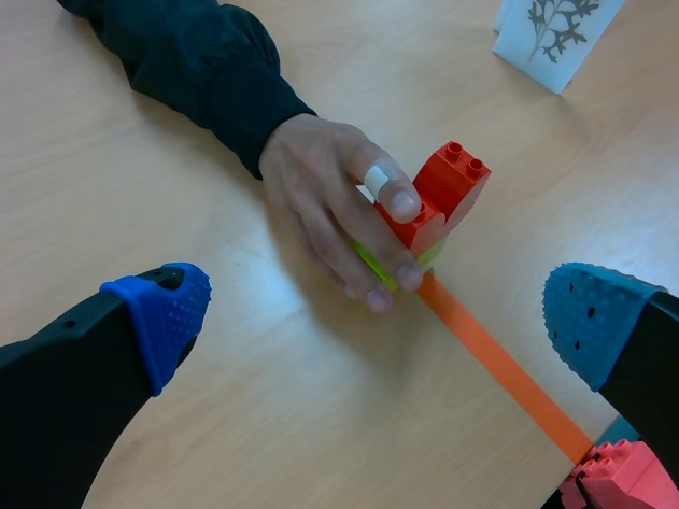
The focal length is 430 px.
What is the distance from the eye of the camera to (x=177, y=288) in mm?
96

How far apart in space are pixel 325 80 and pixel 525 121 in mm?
188

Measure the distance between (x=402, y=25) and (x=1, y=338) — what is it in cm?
44.0

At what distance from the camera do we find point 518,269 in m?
0.313

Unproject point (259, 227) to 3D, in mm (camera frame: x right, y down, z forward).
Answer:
(-59, -20, 317)

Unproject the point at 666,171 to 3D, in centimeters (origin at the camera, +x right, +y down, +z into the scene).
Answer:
(28.9, -7.3, 36.9)

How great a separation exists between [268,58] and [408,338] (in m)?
0.238

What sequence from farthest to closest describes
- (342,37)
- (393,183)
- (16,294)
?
1. (342,37)
2. (16,294)
3. (393,183)

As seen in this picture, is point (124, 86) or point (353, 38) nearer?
point (124, 86)

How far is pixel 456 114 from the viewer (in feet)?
1.262

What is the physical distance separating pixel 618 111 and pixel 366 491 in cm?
40.5

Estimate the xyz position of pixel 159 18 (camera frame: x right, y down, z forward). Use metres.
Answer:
(-0.137, -0.180, 0.323)

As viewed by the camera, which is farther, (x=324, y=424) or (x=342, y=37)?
(x=342, y=37)

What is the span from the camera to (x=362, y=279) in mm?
260

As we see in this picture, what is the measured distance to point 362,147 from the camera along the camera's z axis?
24.1cm

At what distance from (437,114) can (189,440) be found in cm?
32.5

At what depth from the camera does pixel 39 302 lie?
10.99 inches

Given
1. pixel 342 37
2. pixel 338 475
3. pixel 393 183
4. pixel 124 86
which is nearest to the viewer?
pixel 393 183

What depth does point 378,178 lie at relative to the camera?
22.1 centimetres

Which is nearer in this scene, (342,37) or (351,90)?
(351,90)

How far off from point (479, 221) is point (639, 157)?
0.176 metres

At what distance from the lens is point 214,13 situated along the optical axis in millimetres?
318

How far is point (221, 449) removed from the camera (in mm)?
245
